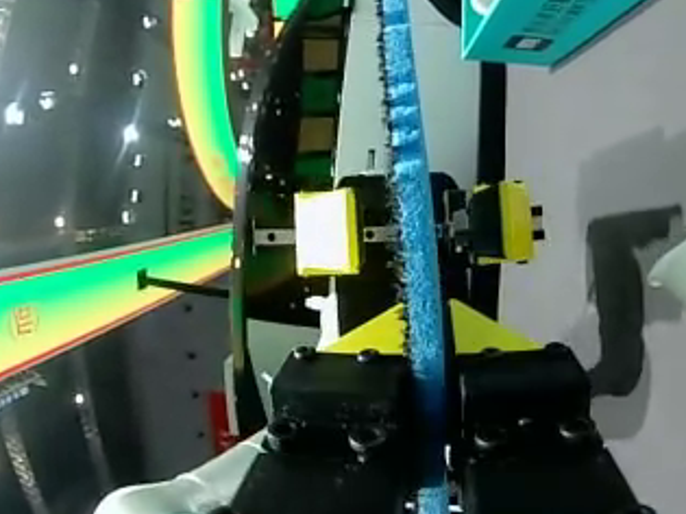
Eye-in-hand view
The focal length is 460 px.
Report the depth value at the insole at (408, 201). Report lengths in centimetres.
9.8 cm
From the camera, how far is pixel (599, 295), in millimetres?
461 mm
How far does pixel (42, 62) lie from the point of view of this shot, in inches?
174.0 in
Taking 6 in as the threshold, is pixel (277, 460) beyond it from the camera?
No
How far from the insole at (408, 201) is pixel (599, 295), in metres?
0.455 m
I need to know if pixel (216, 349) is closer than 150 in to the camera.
No
